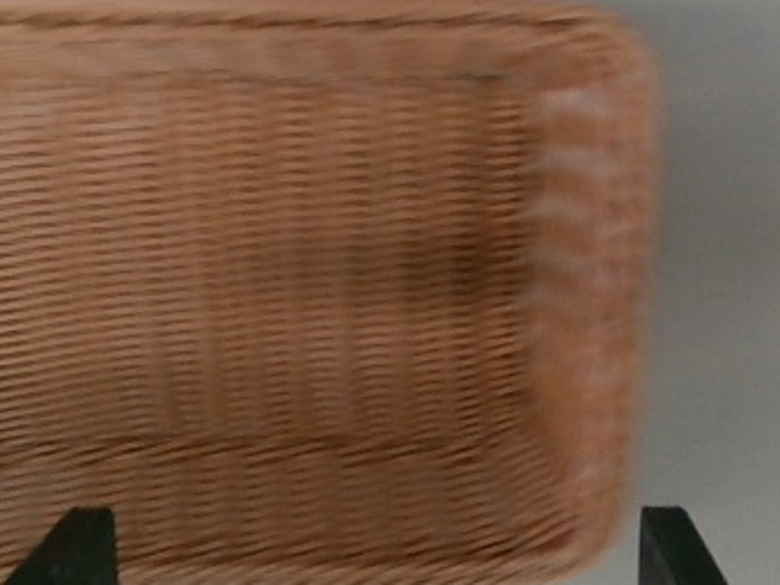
Query: Horizontally, is the gripper to the left or right of the brown basket at pixel (269, 278) in the frame?
(A) right (B) left
Result: A
Query: If the gripper were moved 400 millimetres forward, would its fingertips stop short of the brown basket at pixel (269, 278)?
(A) Yes (B) No
Result: B
